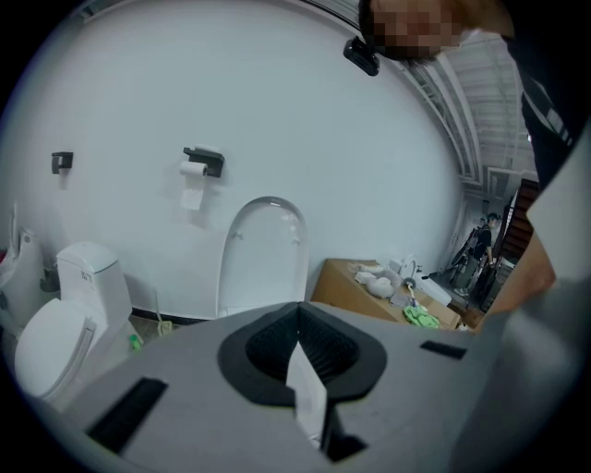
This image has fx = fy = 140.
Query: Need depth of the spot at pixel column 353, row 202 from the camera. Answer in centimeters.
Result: 87.2 centimeters.
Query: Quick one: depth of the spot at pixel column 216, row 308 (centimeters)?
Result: 45.3 centimeters.
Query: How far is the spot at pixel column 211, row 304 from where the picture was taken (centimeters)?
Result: 75.7 centimeters.
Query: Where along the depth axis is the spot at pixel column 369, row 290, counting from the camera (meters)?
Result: 0.609 meters.
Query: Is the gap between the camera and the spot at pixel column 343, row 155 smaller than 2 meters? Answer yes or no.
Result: Yes.
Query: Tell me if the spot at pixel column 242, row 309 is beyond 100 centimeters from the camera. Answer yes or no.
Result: No.
